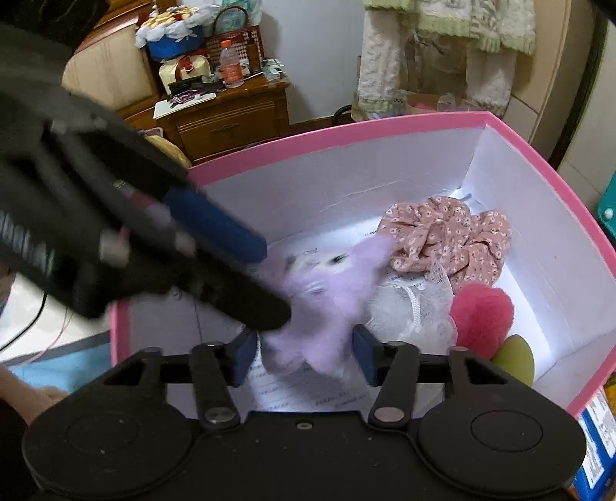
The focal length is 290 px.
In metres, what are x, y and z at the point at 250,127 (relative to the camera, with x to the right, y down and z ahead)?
(-0.180, -0.475, 0.882)

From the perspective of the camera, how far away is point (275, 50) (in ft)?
3.17

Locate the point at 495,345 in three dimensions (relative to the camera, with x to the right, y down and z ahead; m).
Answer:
(0.131, 0.053, 0.159)

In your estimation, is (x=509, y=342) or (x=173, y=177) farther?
(x=509, y=342)

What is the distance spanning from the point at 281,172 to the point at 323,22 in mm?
1225

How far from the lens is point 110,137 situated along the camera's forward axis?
0.302 feet

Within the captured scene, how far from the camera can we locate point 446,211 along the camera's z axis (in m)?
0.21

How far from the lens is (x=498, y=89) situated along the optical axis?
665 millimetres

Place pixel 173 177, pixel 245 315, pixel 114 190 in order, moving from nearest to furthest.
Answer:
pixel 114 190, pixel 245 315, pixel 173 177

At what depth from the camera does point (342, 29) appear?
93.6 cm

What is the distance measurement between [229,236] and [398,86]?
32.07 inches

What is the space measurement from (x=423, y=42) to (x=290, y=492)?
137.0cm

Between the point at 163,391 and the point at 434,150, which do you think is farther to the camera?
the point at 434,150

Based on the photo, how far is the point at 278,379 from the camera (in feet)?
0.63

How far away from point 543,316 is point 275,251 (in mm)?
240

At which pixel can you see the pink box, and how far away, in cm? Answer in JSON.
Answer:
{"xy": [347, 133], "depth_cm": 16.7}

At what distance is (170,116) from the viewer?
755 millimetres

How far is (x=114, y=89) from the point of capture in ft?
2.38

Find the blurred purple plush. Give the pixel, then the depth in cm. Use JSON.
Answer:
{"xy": [327, 293], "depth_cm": 15.0}
